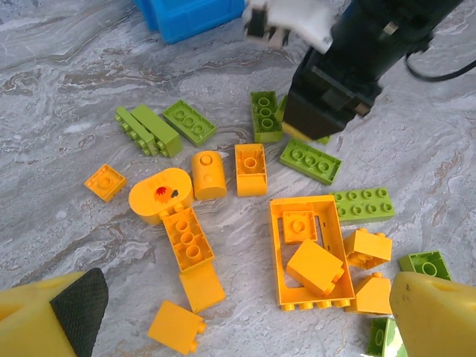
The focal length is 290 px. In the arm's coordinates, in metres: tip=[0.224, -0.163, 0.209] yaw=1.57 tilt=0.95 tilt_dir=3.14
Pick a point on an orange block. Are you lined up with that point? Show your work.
Orange block: pixel (372, 290)
Spot straight below the gripper: (246, 320)
Gap right in the picture ≈ 0.109 m
Gap up in the picture ≈ 0.022 m
Picture right, in the arm's axes = (cos(yaw), sin(yaw)) = (cos(1.57), sin(1.57)) = (0.001, 1.000)
Picture up, in the arm's axes = (-sin(yaw), cos(yaw)) = (-1.000, 0.001)
Move = gap right × picture right + gap up × picture up = 0.109 × (0.001, 1.000) + 0.022 × (-1.000, 0.001) = (-0.022, 0.109) m
New position = tip + move = (0.224, -0.163) + (-0.022, 0.109) = (0.202, -0.054) m
Length of the move = √((-0.022)² + 0.109²) = 0.111 m
Lined up (within 0.02 m)? 0.111 ≥ 0.02, so no
